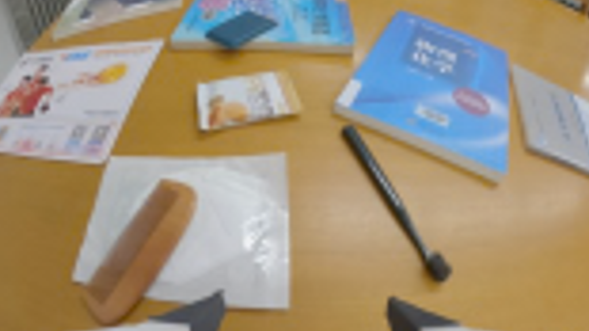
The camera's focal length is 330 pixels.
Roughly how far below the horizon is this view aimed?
approx. 53°
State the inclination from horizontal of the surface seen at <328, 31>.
approx. 1°
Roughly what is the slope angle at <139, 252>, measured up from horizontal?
approx. 2°
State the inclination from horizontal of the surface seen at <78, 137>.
approx. 0°
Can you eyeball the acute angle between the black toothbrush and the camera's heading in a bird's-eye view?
approx. 25°
